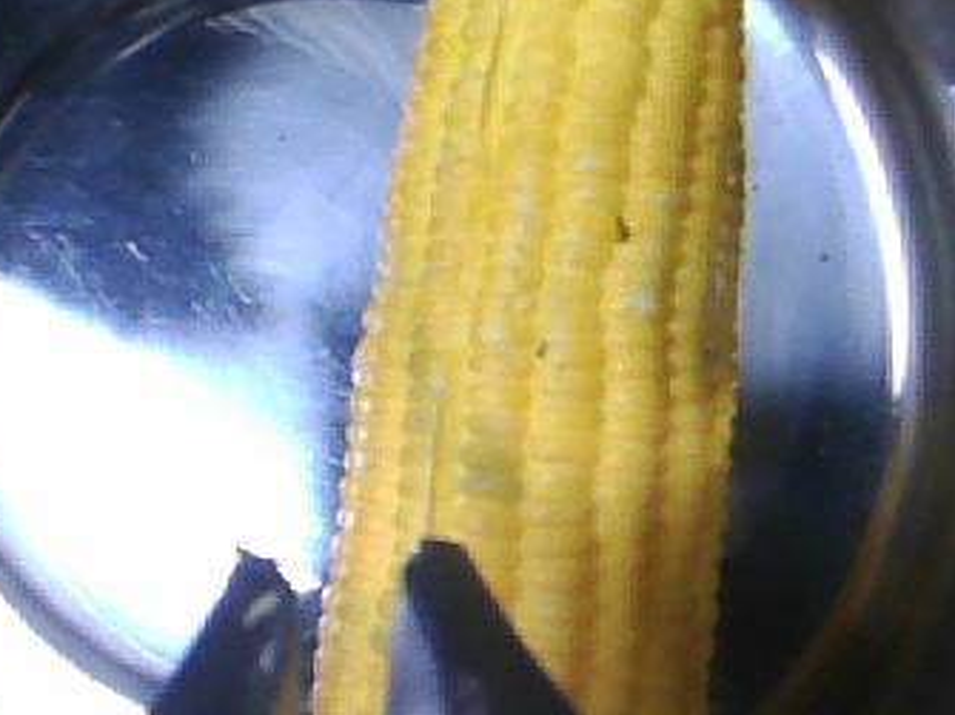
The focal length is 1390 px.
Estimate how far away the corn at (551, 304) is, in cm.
15.6
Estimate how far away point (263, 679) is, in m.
0.092
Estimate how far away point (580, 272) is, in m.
0.148
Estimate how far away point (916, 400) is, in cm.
17.2
